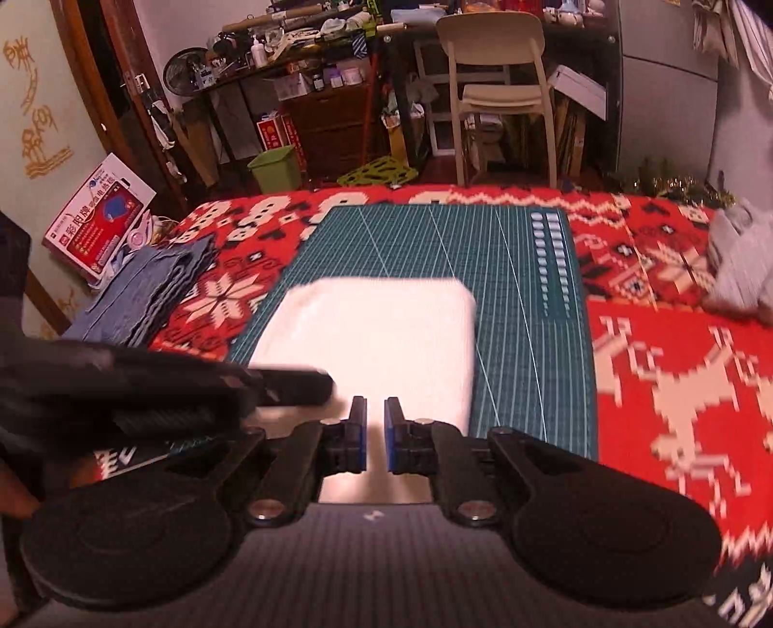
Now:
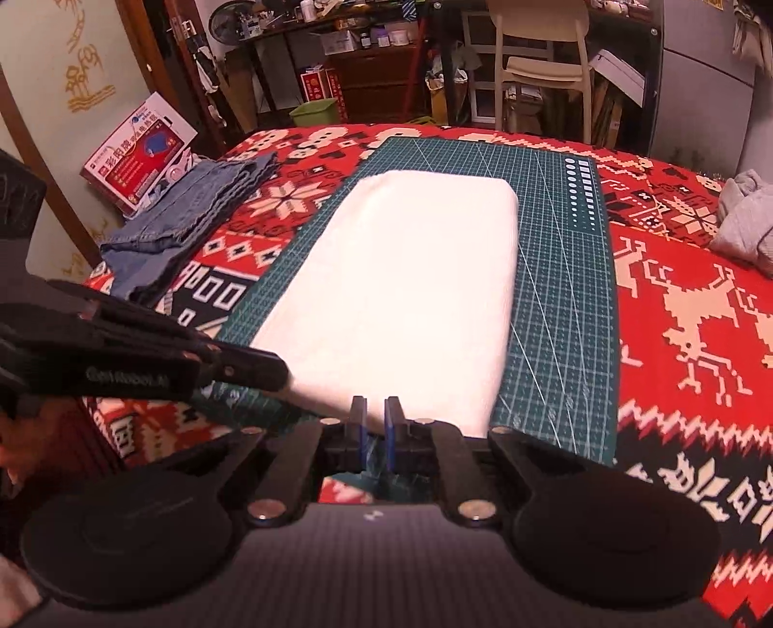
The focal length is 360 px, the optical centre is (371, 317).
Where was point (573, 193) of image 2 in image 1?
[542, 264]
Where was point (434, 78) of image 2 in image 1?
[390, 115]
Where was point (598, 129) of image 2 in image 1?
[563, 147]
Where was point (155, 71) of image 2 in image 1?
[110, 130]
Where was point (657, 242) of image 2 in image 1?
[644, 316]
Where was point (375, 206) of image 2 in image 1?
[300, 336]
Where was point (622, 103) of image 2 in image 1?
[585, 118]
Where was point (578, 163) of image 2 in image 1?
[546, 218]
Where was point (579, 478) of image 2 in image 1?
on the gripper
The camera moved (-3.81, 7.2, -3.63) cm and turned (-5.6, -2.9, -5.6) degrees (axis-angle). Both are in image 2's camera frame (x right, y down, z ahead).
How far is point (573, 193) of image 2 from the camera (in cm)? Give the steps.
Same point in image 1: (542, 264)
Lens distortion: too large to triangulate
Depth by eye ≈ 32.6 cm
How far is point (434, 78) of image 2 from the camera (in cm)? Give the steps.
Same point in image 1: (390, 115)
Lens distortion: too large to triangulate
Depth by eye ≈ 141.9 cm
